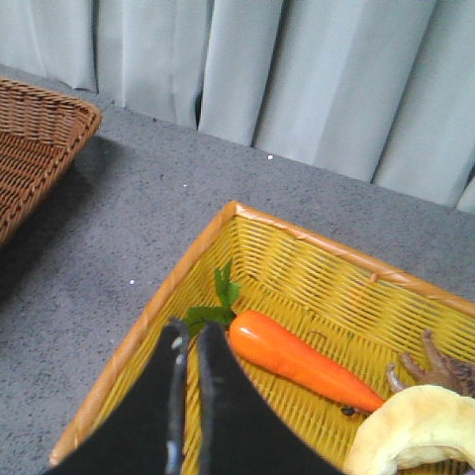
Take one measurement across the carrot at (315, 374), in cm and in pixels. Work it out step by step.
Physical span ≈ 12.9 cm
Opposite edges: (232, 322), (373, 411)
Span in pixels = √((373 - 232)² + (411 - 322)²) = 167 px
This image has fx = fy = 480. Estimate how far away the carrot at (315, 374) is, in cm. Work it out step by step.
Distance = focal length × physical span / span in pixels = 480 × 12.9 / 167 = 37.1 cm
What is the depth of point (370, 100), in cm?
54.7
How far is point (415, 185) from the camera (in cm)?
61.2
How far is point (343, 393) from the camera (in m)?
0.39
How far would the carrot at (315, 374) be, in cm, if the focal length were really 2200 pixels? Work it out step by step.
Distance = focal length × physical span / span in pixels = 2200 × 12.9 / 167 = 169.9 cm
